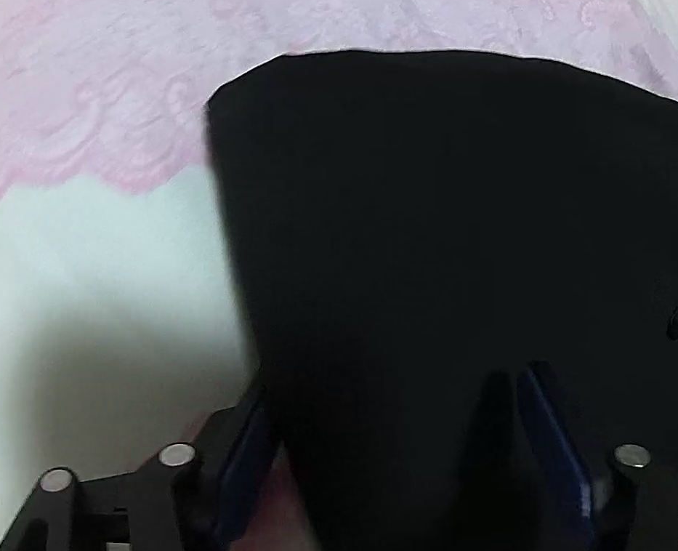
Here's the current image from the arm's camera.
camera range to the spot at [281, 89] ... 12 cm
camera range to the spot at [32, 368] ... 9 cm
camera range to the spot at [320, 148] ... 12 cm
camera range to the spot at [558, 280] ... 14 cm
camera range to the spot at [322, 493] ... 11 cm
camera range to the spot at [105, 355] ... 10 cm
